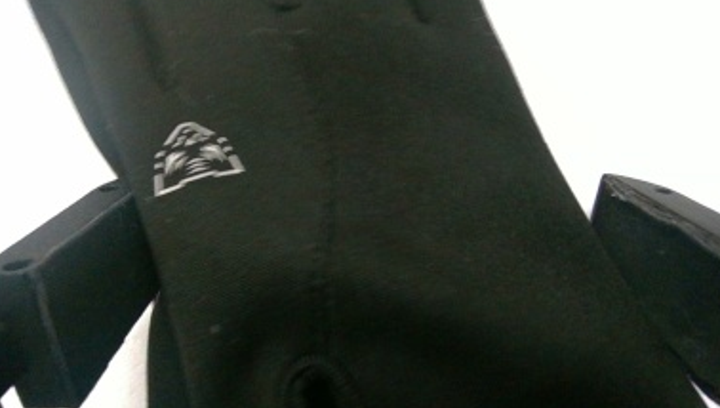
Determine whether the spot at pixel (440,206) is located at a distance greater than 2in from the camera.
Yes.
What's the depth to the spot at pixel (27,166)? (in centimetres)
The spot at pixel (27,166) sits about 11.7cm away.
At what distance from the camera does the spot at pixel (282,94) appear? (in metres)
The depth is 0.098m.
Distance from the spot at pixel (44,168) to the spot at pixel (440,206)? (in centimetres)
The distance is about 10.3cm.
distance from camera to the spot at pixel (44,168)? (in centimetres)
Estimated at 10.7cm.
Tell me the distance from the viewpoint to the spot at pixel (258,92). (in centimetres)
Approximately 9.9cm.
